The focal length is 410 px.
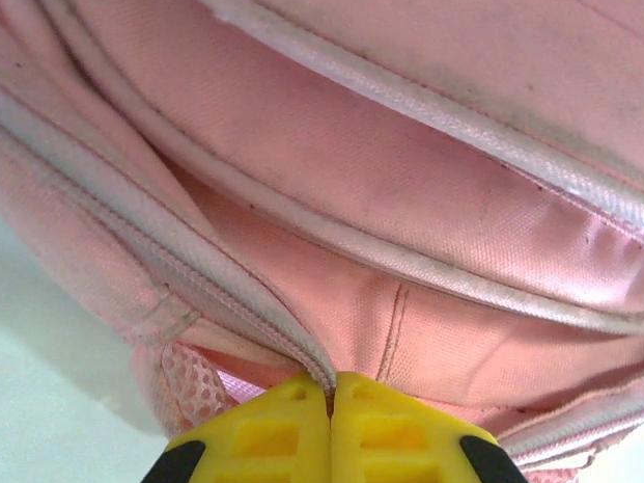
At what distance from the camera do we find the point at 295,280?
0.391 ft

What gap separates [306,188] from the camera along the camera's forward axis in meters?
0.112

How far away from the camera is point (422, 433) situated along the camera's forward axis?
67 mm

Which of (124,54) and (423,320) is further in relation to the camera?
(423,320)

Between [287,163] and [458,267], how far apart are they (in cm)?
5.7

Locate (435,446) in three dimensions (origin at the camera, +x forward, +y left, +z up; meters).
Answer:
(0.061, -0.017, -0.031)

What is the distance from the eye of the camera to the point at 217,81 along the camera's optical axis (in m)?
0.107

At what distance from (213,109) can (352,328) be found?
0.073 meters

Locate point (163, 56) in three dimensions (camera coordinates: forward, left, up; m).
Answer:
(0.104, 0.040, 0.047)

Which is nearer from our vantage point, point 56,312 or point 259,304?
point 259,304

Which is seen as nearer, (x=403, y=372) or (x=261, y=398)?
(x=261, y=398)

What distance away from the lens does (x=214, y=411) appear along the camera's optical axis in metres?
0.102

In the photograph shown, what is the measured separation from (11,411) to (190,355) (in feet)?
0.256

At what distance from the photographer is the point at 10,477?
13.7cm

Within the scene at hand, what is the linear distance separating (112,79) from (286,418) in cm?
9.2

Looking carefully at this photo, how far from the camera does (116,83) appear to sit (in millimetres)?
104

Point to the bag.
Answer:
(409, 203)

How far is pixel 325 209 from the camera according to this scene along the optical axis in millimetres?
112
